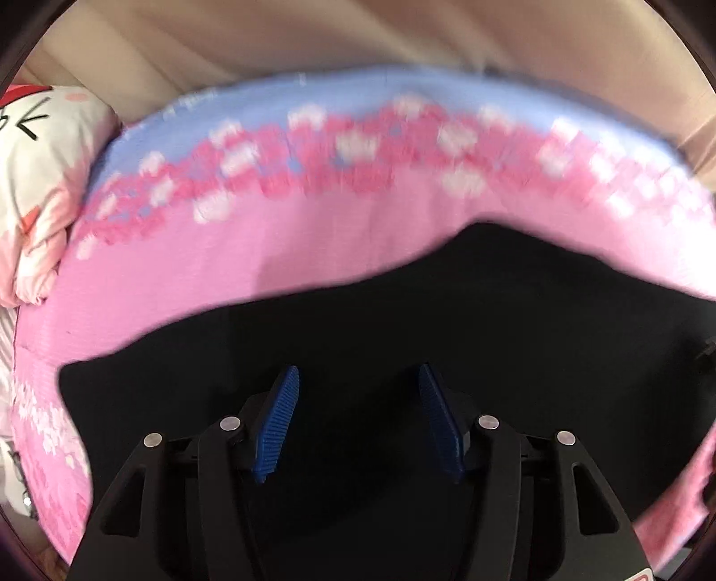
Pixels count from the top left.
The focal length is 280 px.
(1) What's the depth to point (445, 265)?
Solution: Around 15.5 cm
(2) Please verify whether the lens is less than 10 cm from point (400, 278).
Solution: No
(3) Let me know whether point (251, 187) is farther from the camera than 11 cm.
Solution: Yes
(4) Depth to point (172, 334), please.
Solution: Around 14.8 cm
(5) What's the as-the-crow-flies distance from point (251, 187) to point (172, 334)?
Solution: Around 12.2 cm
